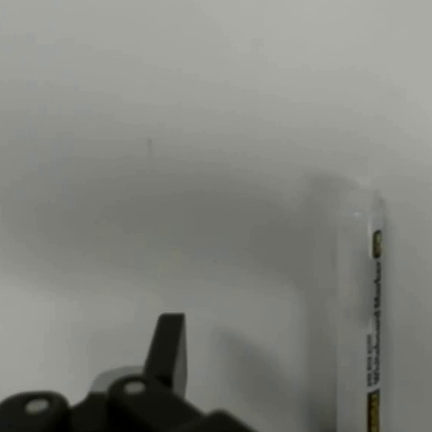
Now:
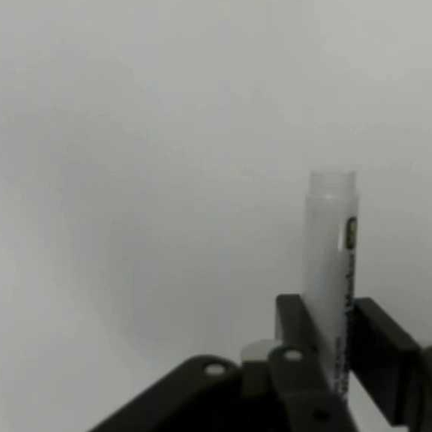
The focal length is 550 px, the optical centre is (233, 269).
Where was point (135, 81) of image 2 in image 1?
[89, 280]
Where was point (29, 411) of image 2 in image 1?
out of view
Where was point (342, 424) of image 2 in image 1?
on the gripper
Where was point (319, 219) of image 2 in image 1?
moved
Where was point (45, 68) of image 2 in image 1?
out of view
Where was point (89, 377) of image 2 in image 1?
out of view
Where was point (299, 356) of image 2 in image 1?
on the gripper
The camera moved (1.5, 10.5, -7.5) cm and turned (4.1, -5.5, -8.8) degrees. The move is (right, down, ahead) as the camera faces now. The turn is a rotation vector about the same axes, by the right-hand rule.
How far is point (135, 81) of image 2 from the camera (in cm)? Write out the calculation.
In image 1: (89, 280)
Lens distortion: small
Corrected for the turn = (89, 280) rotated by (-4.1, 5.5, 8.8) degrees = (141, 301)
Disparity in y = 301 - 81 = 220 px
Pixels from centre = 301 - 269 = 32 px
Depth = (focal length * move down - pixels from centre * move ahead) / disparity = (550 * 10.5 - 32 * (-7.5)) / 220 = (5775 - (-240)) / 220 = 6015 / 220 = 27.3 cm
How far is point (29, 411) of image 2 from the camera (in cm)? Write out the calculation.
In image 1: out of view, so can't triangulate
Depth ≈ 31.8 cm
